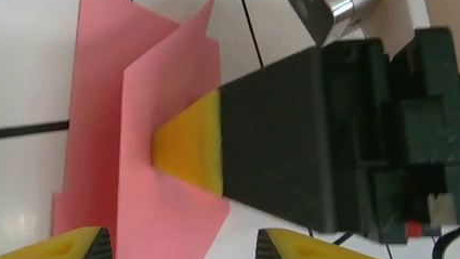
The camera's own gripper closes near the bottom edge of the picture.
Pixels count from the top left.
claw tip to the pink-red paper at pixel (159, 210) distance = 9.3 cm
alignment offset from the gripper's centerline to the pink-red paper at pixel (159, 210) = 1.0 cm to the left and 5.6 cm down
